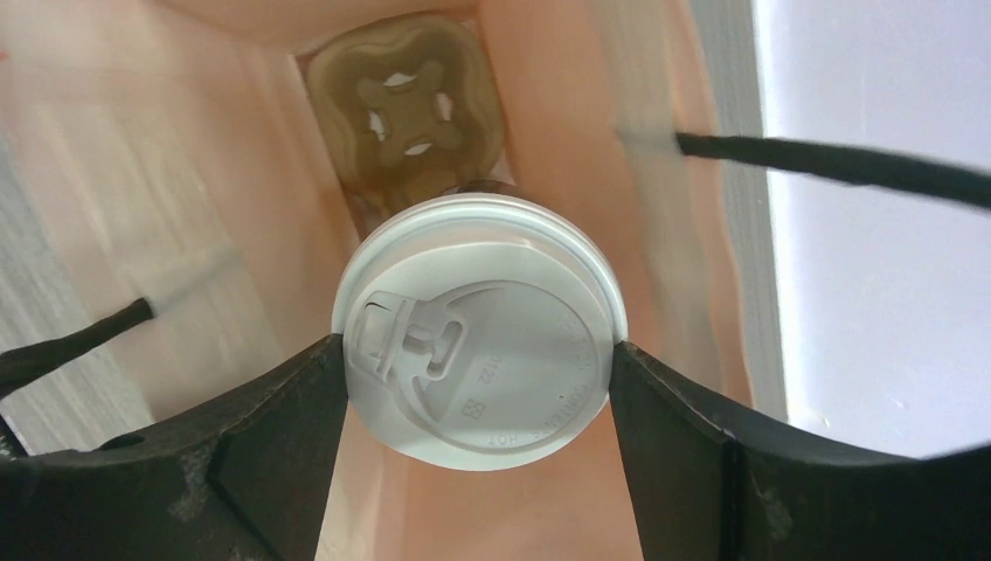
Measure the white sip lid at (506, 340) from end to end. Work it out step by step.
True span ≈ 7.8 cm
Edge pixels: (339, 289), (609, 372)
Apparent span = √((609 - 339)² + (372 - 289)²) = 282 px
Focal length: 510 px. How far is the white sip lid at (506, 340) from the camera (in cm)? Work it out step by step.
Distance from the camera = focal length × true span / apparent span = 510 × 7.8 / 282 = 14.1 cm
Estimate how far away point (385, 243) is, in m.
0.135
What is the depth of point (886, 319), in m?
0.579
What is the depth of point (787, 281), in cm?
64.7
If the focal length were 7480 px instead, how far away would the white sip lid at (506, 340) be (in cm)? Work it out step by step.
Distance from the camera = focal length × true span / apparent span = 7480 × 7.8 / 282 = 206.9 cm
